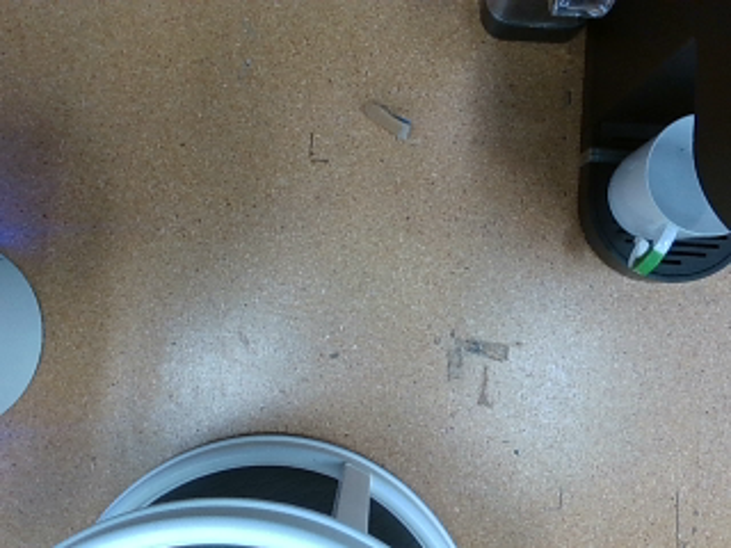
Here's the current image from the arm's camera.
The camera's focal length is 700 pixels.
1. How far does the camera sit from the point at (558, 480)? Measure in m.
0.511 metres
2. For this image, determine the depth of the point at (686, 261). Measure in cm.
48.7 centimetres
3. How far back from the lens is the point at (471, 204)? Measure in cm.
51.9 centimetres
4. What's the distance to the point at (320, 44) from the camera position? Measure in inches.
20.7 inches
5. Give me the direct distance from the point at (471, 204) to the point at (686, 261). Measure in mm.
153 millimetres
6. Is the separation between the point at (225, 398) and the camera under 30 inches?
Yes
